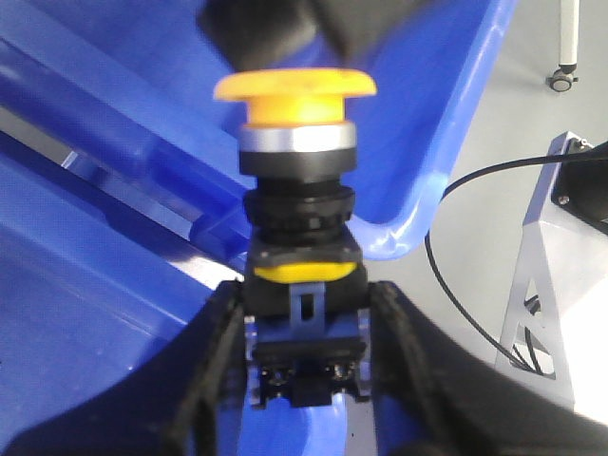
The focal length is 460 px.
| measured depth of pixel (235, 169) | 17.9 centimeters |
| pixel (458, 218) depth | 144.7 centimeters |
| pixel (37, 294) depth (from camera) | 28.0 centimeters |
